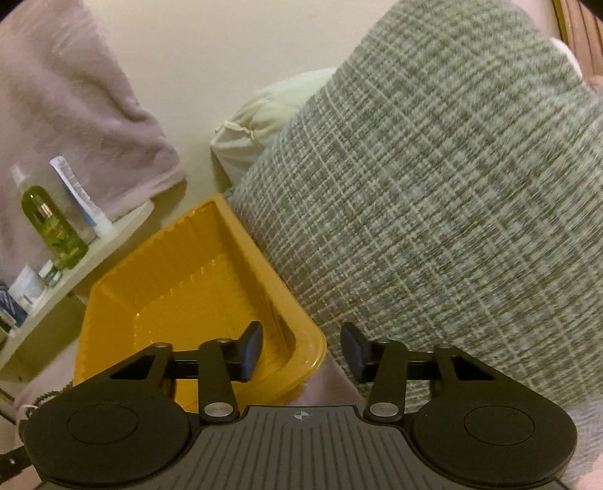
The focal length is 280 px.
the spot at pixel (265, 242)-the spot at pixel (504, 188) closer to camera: spot at pixel (504, 188)
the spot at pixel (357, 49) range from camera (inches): 7.1
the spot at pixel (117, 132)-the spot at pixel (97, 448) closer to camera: spot at pixel (97, 448)
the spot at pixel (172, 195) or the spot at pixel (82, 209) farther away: spot at pixel (172, 195)
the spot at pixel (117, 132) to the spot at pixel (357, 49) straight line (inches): 12.2
